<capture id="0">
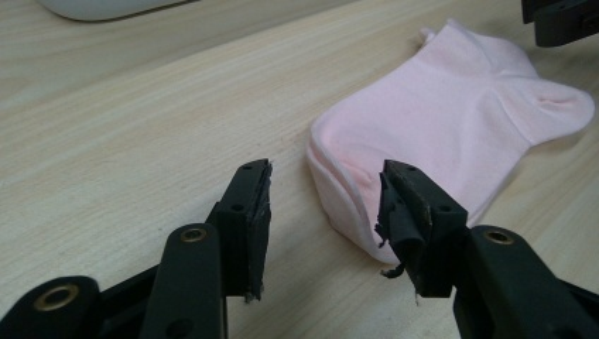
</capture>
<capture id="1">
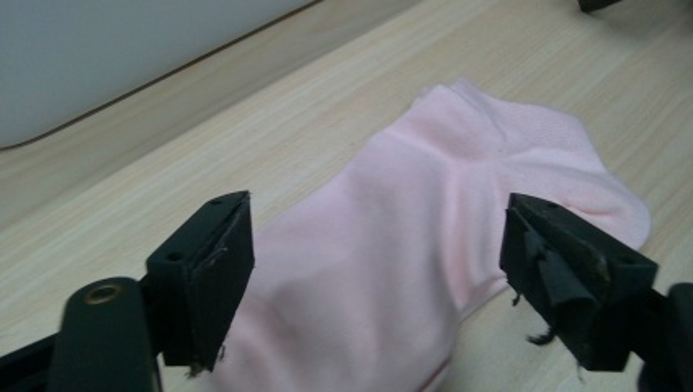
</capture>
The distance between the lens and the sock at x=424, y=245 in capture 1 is 14.2 cm.
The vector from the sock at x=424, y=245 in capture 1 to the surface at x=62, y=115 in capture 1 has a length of 17.7 cm.
